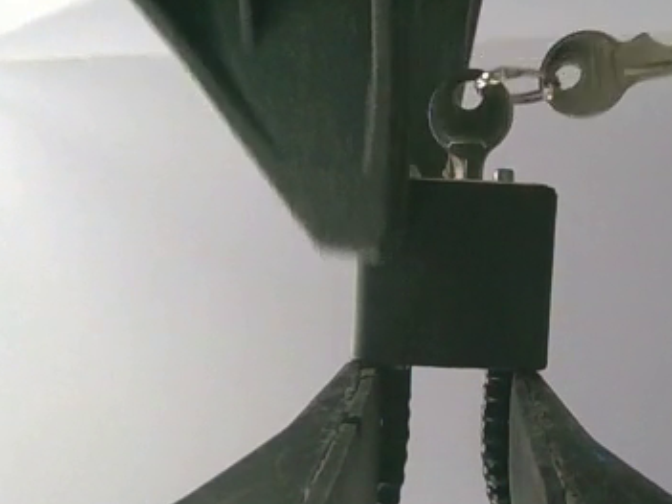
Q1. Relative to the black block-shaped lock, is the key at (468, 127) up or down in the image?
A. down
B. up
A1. B

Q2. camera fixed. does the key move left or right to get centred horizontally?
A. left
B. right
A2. A

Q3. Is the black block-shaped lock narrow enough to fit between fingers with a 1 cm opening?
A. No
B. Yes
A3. A

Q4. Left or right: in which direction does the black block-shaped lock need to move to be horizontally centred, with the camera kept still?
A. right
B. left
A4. B

